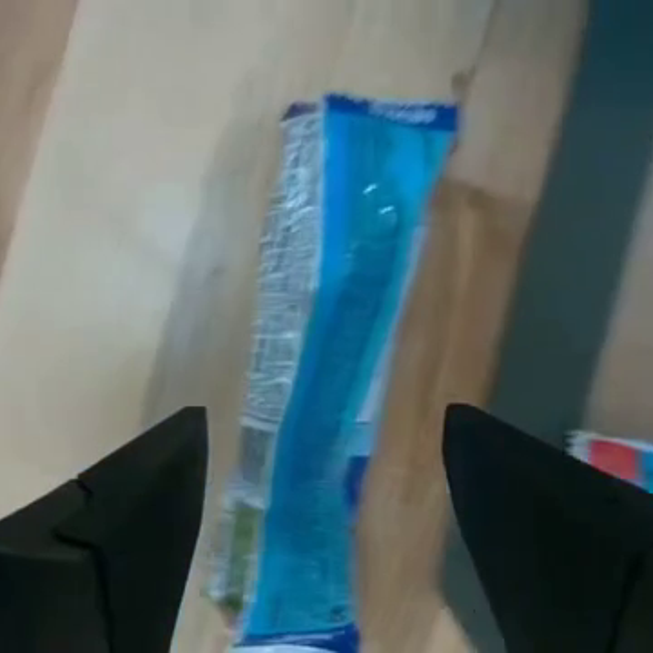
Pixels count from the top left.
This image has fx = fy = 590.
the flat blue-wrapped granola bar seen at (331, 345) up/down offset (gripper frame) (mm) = 10 up
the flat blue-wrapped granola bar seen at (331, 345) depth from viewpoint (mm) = 125
